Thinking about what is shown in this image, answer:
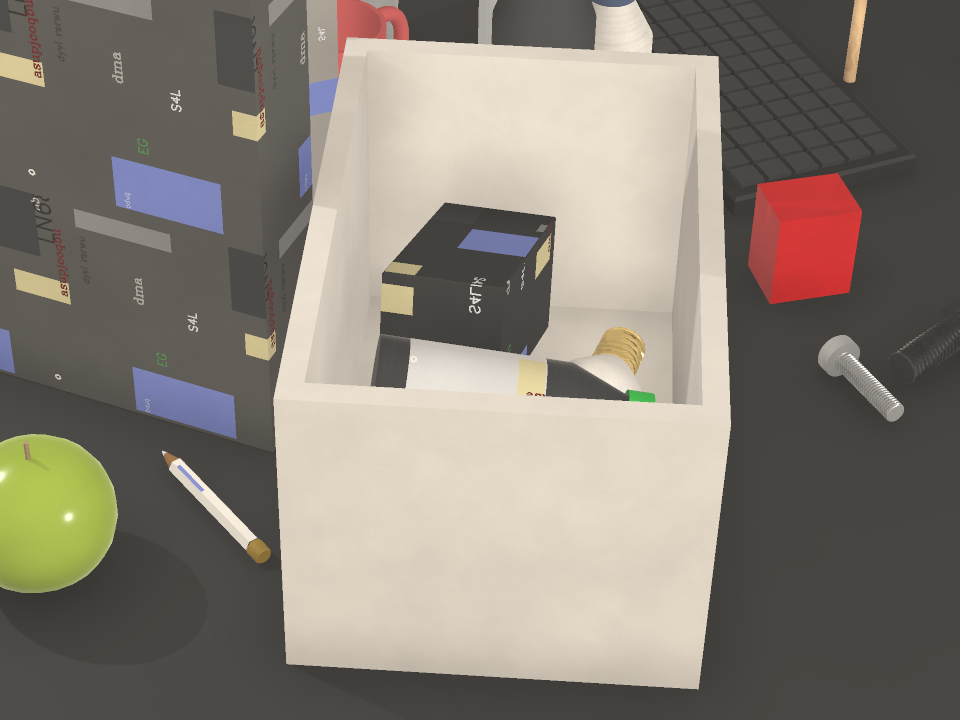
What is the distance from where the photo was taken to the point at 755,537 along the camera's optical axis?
1.177 meters

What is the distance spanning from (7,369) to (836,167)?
1.715ft

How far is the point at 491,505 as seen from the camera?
3.366 feet

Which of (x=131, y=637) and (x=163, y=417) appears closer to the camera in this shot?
(x=131, y=637)

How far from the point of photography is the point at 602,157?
124.8 centimetres

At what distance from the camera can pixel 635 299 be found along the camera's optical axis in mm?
1310

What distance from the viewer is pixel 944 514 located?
1193mm

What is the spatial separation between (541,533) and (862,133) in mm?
506

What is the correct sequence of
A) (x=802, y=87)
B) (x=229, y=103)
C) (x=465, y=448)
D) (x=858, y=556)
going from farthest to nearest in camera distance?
(x=802, y=87)
(x=858, y=556)
(x=229, y=103)
(x=465, y=448)

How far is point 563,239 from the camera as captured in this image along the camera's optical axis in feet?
4.219

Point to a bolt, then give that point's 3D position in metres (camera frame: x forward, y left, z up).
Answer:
(848, 365), at (1.262, -0.205, -0.003)

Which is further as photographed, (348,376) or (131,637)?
(348,376)

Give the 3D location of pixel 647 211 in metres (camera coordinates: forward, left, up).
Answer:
(1.270, -0.094, 0.083)

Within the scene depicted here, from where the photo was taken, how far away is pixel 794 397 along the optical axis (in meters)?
1.263

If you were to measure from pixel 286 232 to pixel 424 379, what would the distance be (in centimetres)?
11.4

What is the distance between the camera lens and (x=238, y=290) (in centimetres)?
115.4

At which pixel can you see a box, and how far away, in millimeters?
(473, 280), 1154 millimeters

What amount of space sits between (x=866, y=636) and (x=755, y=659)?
5.9 cm

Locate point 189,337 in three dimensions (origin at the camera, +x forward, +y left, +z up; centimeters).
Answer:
(118.9, 15.2, 1.2)
